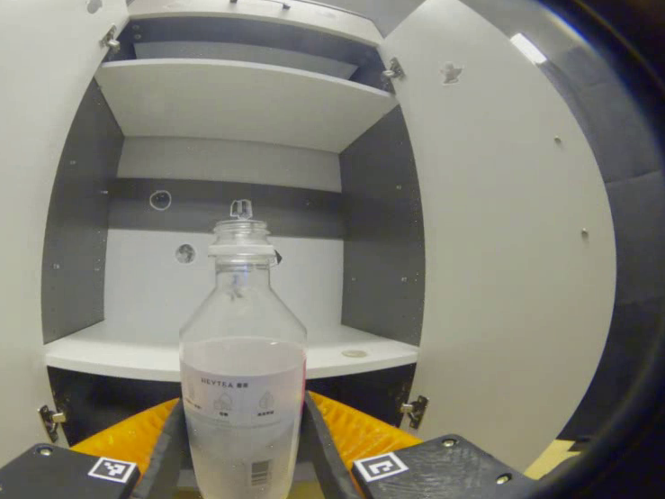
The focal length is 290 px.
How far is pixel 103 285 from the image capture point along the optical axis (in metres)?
0.40

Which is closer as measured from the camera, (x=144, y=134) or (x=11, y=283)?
(x=11, y=283)

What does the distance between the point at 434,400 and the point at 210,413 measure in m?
0.33

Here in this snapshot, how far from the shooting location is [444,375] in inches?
12.52

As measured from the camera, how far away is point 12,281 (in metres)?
0.14

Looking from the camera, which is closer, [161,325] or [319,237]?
[161,325]

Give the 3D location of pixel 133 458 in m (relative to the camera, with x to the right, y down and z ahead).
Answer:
(-0.064, 0.092, 0.061)

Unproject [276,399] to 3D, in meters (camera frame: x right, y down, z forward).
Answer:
(-0.019, 0.072, 0.105)

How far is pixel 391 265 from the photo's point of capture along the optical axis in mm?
477

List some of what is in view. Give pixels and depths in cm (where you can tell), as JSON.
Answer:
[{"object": "clear plastic bottle", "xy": [243, 393]}, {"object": "white cabinet", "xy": [369, 353], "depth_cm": 36.3}]

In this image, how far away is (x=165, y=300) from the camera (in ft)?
1.49

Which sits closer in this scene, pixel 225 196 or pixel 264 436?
pixel 264 436

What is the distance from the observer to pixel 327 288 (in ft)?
1.98

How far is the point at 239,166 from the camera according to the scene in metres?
0.55

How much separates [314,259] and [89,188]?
451mm

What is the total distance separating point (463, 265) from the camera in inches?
13.02

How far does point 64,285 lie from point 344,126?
0.58 meters

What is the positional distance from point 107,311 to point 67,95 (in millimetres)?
432
